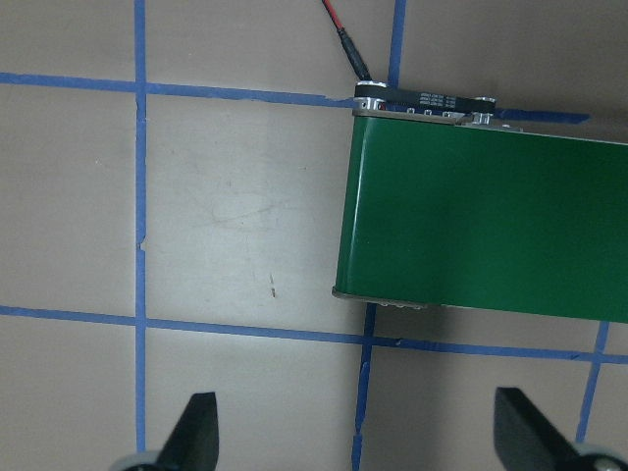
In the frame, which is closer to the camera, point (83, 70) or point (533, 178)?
point (533, 178)

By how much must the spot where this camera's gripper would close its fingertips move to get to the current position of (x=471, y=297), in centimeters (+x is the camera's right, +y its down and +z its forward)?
(11.9, -0.6, 22.5)

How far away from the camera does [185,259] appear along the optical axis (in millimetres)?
466

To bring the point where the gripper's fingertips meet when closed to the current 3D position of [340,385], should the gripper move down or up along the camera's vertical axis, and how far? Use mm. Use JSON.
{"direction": "down", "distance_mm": 102}

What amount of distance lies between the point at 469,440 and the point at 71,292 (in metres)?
0.456

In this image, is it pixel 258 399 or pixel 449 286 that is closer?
pixel 449 286

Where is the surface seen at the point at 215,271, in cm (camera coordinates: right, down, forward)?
(-10.4, 3.5, 46.8)

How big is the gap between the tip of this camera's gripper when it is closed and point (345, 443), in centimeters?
38.3

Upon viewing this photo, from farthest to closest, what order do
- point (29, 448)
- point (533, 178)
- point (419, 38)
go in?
point (29, 448) → point (419, 38) → point (533, 178)

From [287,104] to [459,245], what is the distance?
0.675 feet

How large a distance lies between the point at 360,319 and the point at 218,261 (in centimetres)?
15.9

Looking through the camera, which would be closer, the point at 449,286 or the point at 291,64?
the point at 449,286

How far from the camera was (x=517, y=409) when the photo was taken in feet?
0.420

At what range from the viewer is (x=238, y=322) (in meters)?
0.479

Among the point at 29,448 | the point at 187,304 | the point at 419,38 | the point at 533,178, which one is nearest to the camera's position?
the point at 533,178

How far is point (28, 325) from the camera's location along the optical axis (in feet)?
1.594

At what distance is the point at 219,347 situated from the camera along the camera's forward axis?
0.485 metres

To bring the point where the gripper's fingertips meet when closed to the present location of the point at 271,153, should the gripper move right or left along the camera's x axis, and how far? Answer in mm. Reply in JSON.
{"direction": "left", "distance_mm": 57}

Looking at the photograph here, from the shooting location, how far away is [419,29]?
41.6cm

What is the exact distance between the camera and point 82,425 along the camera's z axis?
508mm

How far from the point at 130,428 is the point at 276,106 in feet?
1.265

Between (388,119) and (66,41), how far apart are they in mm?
312

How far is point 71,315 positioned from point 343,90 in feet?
1.199

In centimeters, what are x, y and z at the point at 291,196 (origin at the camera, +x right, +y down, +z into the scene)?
(-2.5, -4.0, 45.0)

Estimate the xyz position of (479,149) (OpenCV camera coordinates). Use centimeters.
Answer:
(13.1, -7.0, 36.6)

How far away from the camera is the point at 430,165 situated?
36.9cm

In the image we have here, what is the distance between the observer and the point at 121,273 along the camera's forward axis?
471mm
